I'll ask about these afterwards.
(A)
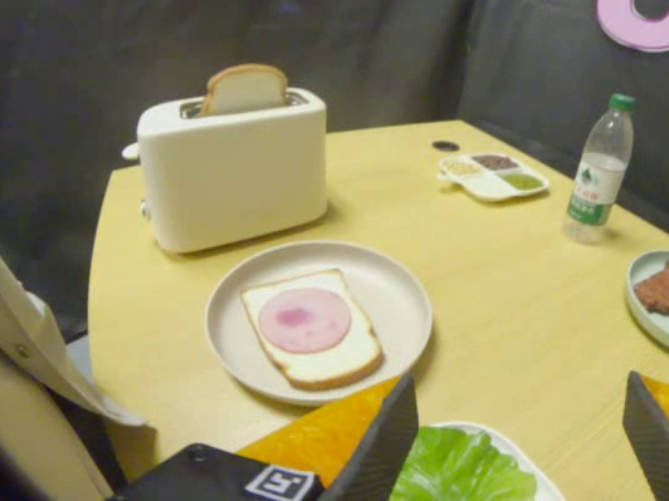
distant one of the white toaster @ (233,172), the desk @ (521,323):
white toaster
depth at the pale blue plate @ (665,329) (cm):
30
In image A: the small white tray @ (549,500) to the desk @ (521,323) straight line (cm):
21
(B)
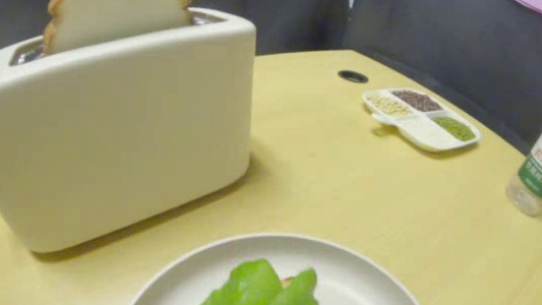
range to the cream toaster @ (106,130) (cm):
19
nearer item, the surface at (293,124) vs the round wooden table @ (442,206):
round wooden table @ (442,206)
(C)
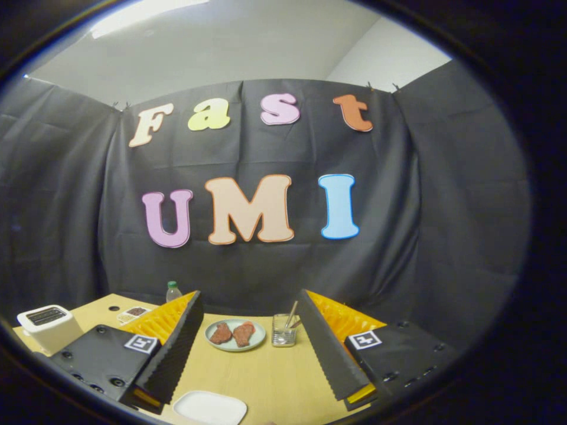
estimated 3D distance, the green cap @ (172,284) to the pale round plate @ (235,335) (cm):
29
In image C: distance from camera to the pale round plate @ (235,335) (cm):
49
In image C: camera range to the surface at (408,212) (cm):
82
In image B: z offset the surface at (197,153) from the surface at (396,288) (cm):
5
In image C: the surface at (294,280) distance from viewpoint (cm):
79
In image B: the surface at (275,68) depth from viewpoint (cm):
57
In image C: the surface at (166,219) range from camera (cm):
78
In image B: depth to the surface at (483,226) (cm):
30
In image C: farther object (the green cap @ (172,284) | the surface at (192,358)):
green cap @ (172,284)
